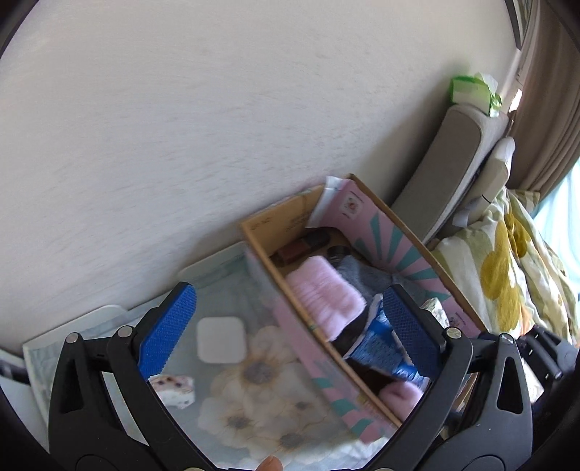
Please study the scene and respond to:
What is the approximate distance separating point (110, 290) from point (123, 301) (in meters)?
0.022

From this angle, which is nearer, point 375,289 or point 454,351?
point 454,351

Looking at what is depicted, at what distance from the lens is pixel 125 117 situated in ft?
0.280

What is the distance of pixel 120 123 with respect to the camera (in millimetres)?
86

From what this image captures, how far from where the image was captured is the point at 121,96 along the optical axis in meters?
0.075

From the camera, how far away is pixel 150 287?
0.696ft

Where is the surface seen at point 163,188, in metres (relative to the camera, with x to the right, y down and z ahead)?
(-0.088, -0.029, 0.135)

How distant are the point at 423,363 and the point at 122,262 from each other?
0.242 metres

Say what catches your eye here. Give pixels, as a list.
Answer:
- crumpled wrapper [176,391]
- desk [225,290]

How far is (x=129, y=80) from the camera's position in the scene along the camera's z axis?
0.232 feet

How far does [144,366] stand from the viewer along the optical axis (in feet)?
0.185

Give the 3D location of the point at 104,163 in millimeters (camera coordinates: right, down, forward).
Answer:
(-116, -42, 98)

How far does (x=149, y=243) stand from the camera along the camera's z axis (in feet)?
0.554

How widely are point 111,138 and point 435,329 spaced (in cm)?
18.4

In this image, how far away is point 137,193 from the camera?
0.418 feet

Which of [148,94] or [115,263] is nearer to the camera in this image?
[148,94]

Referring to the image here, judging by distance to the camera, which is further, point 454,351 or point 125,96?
point 125,96
